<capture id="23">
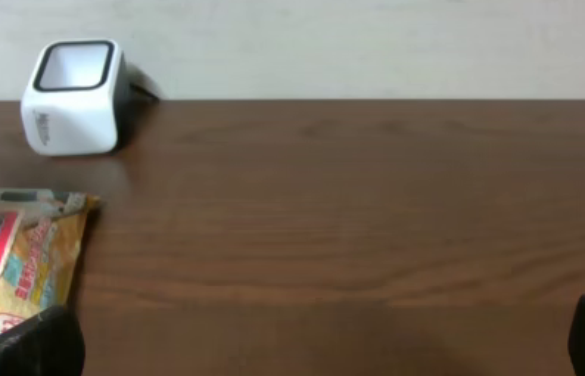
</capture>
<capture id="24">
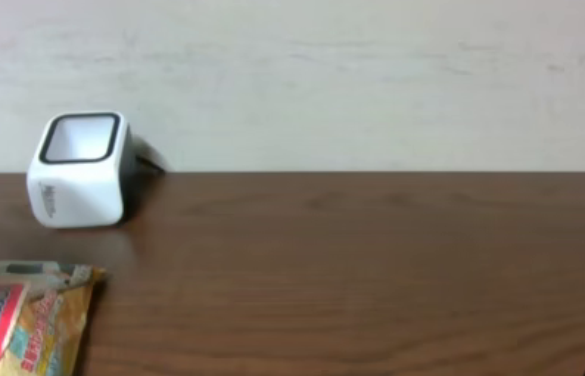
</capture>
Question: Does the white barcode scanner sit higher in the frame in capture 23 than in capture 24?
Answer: yes

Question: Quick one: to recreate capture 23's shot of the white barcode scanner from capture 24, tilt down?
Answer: yes

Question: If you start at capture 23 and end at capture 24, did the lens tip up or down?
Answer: up

